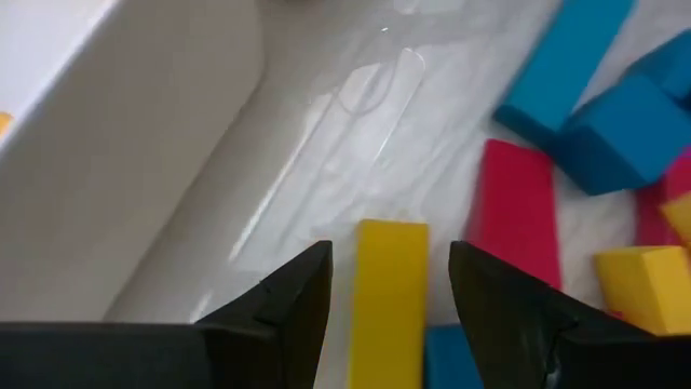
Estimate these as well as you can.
Tell me how far into the scene the point at 564,312 sits, measured from the camera. (in mm) Roughly is fine.
Answer:
about 62mm
distance from camera to the point at 77,102 (mm)? Roughly is fine.
Answer:
about 65mm
Determine the distance from the long yellow block at 385,297 to the red block at 516,216. (in mm) Roughly is fine.
Answer:
about 57mm
Nearer to camera: the point at 486,359, or the long yellow block at 385,297?
Answer:
the point at 486,359
What is the distance between the point at 398,230 and the point at 638,260, measured point to point (mm)? Roughly is fine.
Answer:
about 84mm
Find out if the red block at 516,216 is farther than 70mm from the camera
(Y/N)
Answer:
Y
